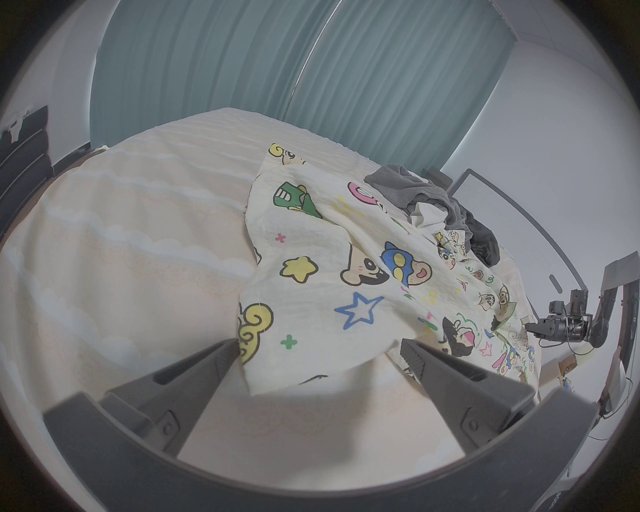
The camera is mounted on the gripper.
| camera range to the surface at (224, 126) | 38.0 cm. |
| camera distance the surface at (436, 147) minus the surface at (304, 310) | 125.2 cm. |
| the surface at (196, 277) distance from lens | 9.5 cm. |
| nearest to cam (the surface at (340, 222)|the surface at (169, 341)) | The surface at (169, 341). |
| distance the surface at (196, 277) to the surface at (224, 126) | 51.2 cm. |
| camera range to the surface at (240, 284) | 10.6 cm. |
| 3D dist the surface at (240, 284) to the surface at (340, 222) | 8.7 cm. |
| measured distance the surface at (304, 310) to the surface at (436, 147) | 205.0 cm. |
